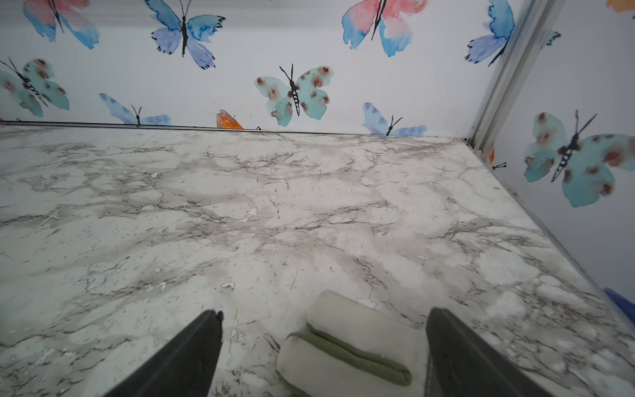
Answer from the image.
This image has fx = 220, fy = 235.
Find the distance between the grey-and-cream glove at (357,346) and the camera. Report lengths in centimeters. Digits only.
15.8
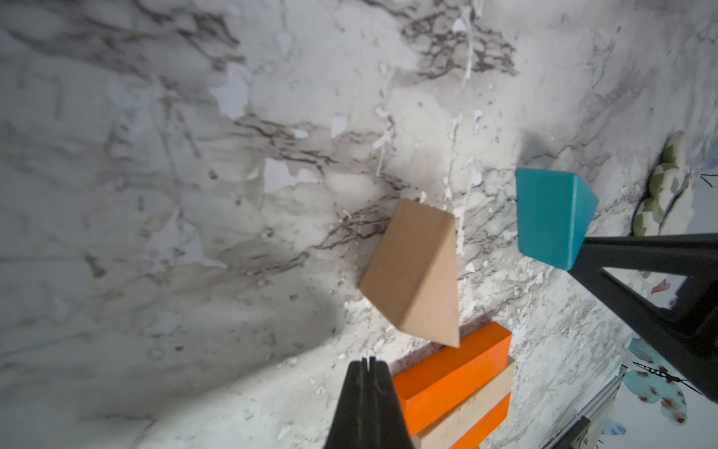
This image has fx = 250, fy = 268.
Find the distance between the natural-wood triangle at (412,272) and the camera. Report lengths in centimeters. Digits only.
8.7
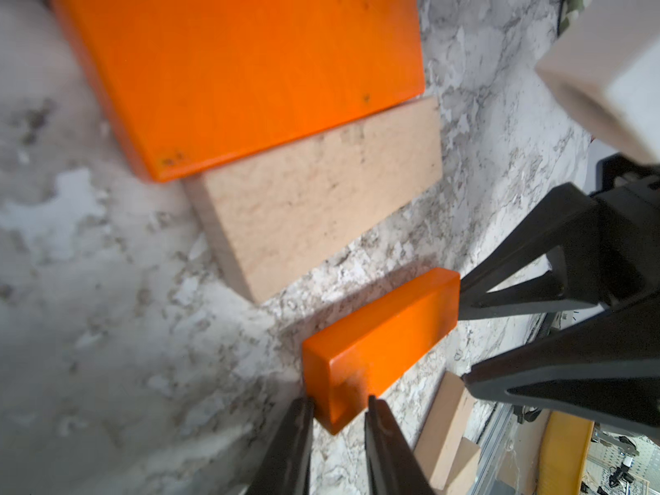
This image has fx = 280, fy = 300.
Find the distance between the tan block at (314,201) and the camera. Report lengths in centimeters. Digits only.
7.0
